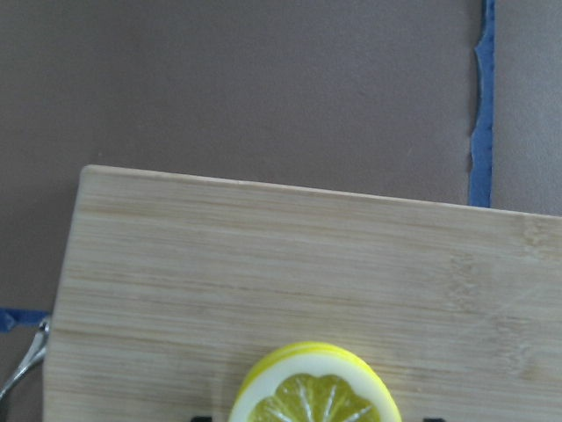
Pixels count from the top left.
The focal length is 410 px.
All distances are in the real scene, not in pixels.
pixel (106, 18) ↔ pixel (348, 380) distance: 190 mm.
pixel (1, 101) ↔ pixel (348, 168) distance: 161 mm.
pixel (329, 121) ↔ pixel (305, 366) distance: 106 mm.
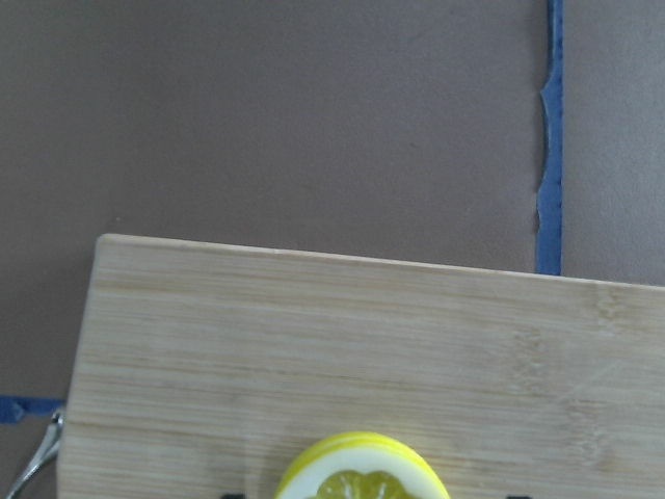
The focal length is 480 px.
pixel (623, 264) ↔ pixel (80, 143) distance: 224 mm.
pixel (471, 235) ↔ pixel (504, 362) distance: 52 mm.
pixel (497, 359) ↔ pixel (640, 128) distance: 118 mm.
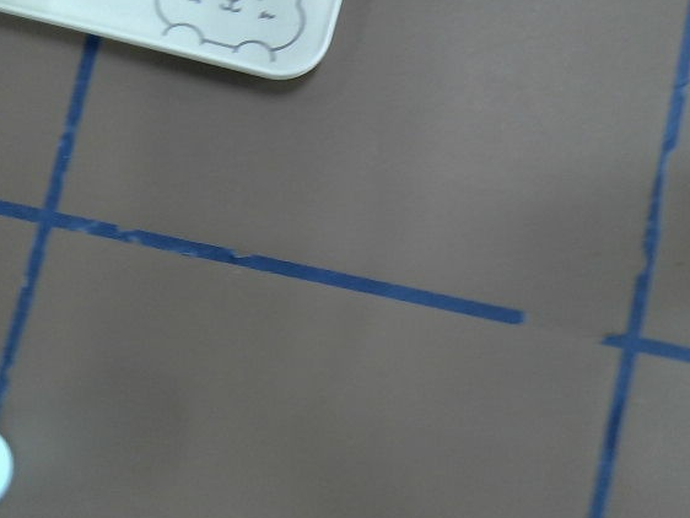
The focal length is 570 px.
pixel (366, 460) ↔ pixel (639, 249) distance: 228 mm.
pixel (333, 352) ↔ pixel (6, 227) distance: 231 mm.
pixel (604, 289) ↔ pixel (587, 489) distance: 130 mm.
